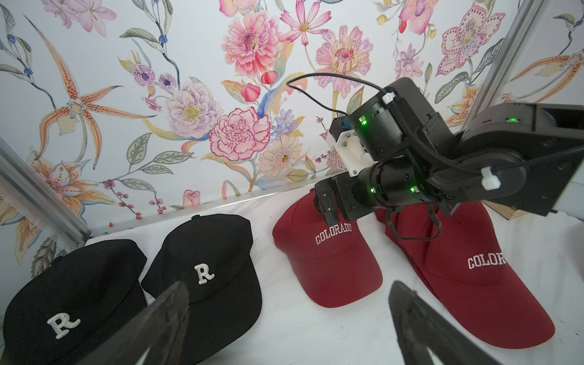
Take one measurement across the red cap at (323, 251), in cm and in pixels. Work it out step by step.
Actual size ≈ 14.8 cm
Edge pixels: (293, 271), (358, 230)
Size in the image = √((358 − 293)² + (271 − 230)²) = 77 px
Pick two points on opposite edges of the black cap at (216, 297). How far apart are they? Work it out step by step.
Actual size ≈ 20.3 cm
Edge pixels: (181, 224), (237, 338)
Size in the image = √((237 − 181)² + (338 − 224)²) = 127 px
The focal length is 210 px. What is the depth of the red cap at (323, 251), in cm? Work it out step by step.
Distance = focal length × actual size / size in the image = 210 × 14.8 / 77 = 40.4 cm
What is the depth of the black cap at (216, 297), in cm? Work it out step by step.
Distance = focal length × actual size / size in the image = 210 × 20.3 / 127 = 33.6 cm
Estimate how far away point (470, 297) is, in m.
0.334
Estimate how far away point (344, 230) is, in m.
0.391
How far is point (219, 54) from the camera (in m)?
0.415
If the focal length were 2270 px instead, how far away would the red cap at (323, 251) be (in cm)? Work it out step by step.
Distance = focal length × actual size / size in the image = 2270 × 14.8 / 77 = 436.3 cm
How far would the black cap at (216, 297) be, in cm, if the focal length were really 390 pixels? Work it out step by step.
Distance = focal length × actual size / size in the image = 390 × 20.3 / 127 = 62.3 cm
